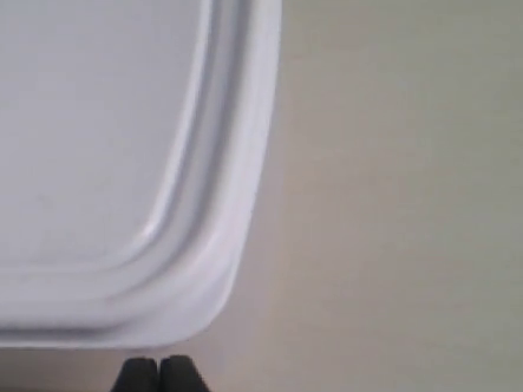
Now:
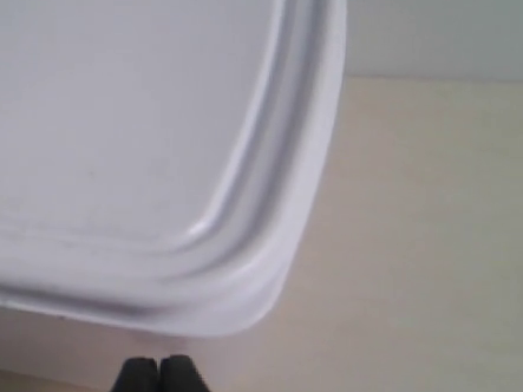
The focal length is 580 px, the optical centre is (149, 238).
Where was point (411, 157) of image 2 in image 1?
[405, 12]
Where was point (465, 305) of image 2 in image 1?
[479, 133]
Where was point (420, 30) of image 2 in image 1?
out of view
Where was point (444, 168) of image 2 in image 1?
[439, 13]
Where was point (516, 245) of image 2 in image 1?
[521, 66]
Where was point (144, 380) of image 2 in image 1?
on the gripper
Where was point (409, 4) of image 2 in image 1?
out of view
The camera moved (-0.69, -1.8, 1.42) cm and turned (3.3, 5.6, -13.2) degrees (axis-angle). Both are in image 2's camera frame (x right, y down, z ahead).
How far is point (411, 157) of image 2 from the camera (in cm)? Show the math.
Match in image 1: (405, 12)
Lens distortion: small
Corrected for the turn = (405, 12) rotated by (-3.3, -5.6, 13.2) degrees = (374, 112)
Parallax in y = 112 - 157 = -45 px
Pixels from centre = 112 - 238 = -126 px
Depth = (focal length * move down - pixels from centre * move ahead) / parallax = (580 * (-1.8) - (-126) * 1.42) / (-45) = (-1044 - (-178.92)) / (-45) = -865.08 / (-45) = 19.2 cm
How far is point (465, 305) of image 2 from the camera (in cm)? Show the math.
Match in image 1: (479, 133)
Lens distortion: small
Corrected for the turn = (479, 133) rotated by (-3.3, -5.6, 13.2) degrees = (417, 239)
Parallax in y = 239 - 305 = -66 px
Pixels from centre = 239 - 238 = 1 px
Depth = (focal length * move down - pixels from centre * move ahead) / parallax = (580 * (-1.8) - 1 * 1.42) / (-66) = (-1044 - 1.42) / (-66) = -1045.42 / (-66) = 15.8 cm
